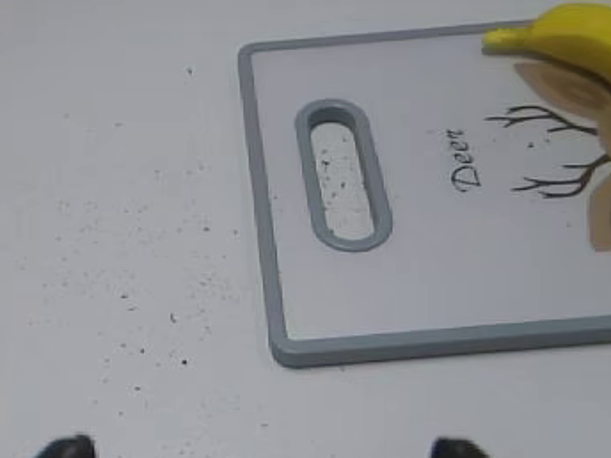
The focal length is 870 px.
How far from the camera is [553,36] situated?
0.494 metres

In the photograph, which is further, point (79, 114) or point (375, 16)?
point (375, 16)

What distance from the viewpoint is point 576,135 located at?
1.557 ft

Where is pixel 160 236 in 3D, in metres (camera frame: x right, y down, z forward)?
(-0.073, 0.004, 0.436)

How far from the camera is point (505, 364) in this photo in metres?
0.391

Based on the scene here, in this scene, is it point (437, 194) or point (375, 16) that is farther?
point (375, 16)

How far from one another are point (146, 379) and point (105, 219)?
0.326 feet

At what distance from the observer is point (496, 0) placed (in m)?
0.562

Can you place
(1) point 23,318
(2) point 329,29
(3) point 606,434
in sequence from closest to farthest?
(3) point 606,434
(1) point 23,318
(2) point 329,29

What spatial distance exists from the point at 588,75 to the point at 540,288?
0.498 feet

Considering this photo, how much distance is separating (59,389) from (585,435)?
22.5 cm

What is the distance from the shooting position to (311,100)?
49.6cm

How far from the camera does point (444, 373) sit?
0.387 metres

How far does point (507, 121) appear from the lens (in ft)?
1.584

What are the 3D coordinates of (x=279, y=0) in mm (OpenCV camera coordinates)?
(-17, -145, 564)

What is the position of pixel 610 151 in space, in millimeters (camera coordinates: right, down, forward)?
(156, -39, 466)

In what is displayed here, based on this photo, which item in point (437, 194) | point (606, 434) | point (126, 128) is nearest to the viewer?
point (606, 434)

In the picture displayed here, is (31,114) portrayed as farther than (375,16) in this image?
No

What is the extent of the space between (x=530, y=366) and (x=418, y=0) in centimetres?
26.9

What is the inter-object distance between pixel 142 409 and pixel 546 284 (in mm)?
193

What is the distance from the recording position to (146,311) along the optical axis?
0.406 meters

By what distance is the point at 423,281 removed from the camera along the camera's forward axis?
1.357 ft

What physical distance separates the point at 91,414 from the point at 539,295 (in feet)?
0.686
